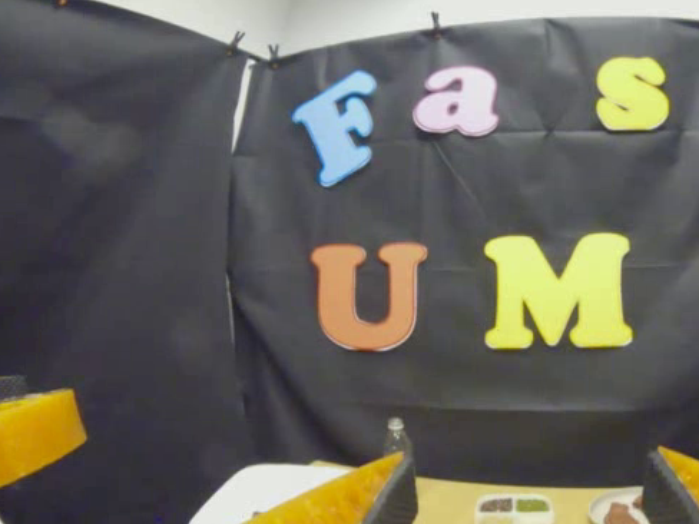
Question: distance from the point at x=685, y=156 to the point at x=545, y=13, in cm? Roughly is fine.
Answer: 70 cm

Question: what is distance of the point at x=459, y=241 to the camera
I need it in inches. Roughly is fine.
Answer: 45 in

